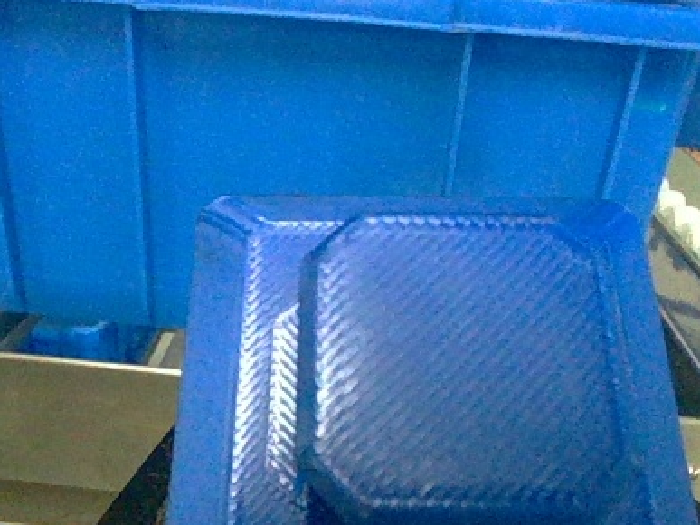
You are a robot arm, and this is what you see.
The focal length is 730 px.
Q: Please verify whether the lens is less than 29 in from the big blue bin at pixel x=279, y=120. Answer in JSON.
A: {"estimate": true}
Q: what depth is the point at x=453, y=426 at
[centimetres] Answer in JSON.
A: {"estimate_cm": 6.0}
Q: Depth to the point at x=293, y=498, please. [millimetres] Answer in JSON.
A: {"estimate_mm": 60}
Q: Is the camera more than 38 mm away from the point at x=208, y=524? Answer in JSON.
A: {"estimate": true}
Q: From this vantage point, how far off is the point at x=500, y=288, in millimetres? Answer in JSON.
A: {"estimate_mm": 65}
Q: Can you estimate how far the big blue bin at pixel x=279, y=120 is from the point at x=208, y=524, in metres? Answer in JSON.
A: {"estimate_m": 0.245}
